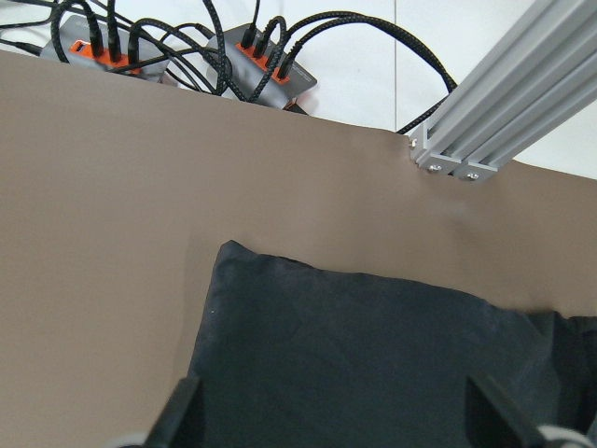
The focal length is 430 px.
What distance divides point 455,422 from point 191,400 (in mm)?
215

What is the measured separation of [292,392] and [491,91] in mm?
222

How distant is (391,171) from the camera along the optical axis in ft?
1.14

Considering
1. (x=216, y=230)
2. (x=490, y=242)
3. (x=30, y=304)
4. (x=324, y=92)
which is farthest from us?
(x=324, y=92)

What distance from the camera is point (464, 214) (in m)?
0.35

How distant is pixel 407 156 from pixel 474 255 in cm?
9.5

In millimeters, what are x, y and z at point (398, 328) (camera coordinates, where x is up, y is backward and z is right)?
(-69, -293, 67)

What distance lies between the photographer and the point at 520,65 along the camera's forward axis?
9.76 inches

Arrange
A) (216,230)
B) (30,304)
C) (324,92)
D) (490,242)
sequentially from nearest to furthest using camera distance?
(30,304) < (216,230) < (490,242) < (324,92)

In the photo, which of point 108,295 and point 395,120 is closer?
point 108,295

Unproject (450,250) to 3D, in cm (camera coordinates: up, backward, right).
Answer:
(-1.9, -33.7, 11.7)

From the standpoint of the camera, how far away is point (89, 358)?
0.790ft

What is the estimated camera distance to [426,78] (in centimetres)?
52.3

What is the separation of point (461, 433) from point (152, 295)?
211mm

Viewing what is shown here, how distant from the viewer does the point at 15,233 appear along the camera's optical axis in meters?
0.26

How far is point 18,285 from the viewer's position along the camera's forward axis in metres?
0.25

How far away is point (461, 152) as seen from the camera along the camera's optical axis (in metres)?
0.33

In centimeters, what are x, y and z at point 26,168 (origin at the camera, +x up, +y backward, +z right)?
(3.7, -27.5, -17.3)

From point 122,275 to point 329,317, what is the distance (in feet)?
0.44

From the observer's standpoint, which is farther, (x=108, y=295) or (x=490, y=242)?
(x=490, y=242)

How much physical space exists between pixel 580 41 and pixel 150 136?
0.27 m

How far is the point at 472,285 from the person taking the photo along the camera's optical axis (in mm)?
329
